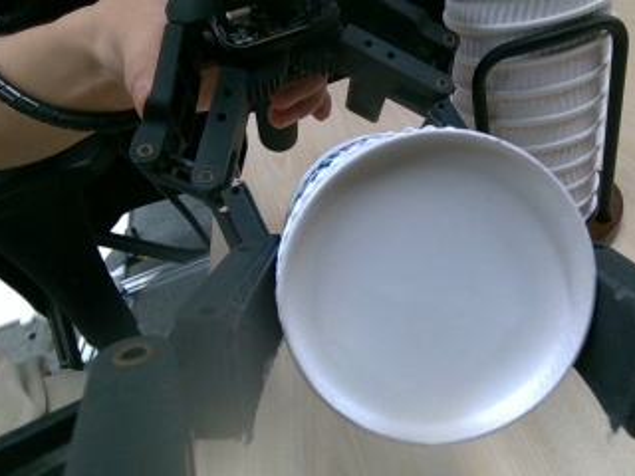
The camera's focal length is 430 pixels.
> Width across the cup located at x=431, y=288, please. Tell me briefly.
Close to 58 mm.
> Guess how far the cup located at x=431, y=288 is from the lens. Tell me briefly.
81 mm from the camera.
